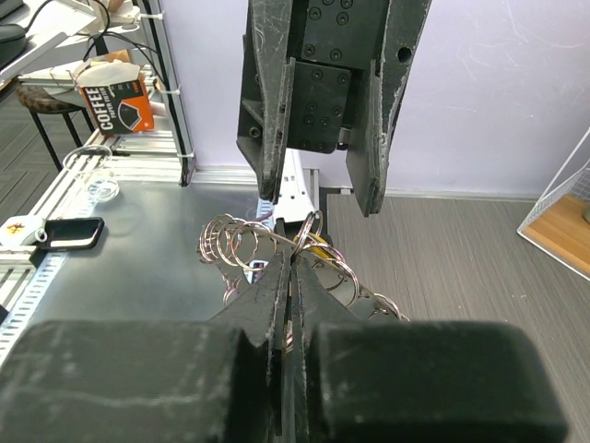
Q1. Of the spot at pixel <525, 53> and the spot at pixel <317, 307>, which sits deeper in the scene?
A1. the spot at pixel <525, 53>

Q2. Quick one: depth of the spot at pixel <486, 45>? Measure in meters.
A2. 0.620 m

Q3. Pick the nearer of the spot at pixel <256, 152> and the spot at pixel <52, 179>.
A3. the spot at pixel <256, 152>

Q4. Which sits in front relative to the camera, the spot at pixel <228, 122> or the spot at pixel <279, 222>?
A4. the spot at pixel <279, 222>

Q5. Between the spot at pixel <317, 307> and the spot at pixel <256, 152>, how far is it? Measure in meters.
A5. 0.128 m

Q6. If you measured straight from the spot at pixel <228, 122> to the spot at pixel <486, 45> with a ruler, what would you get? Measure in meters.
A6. 0.494 m

